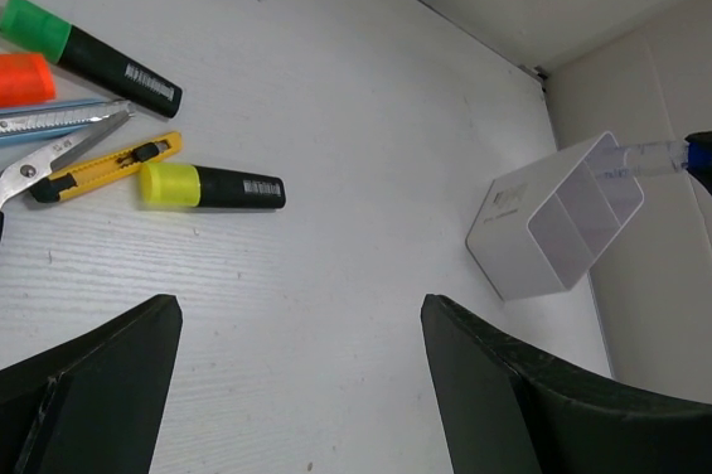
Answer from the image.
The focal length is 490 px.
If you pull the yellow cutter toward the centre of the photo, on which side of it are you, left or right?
right
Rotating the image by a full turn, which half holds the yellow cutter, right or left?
left
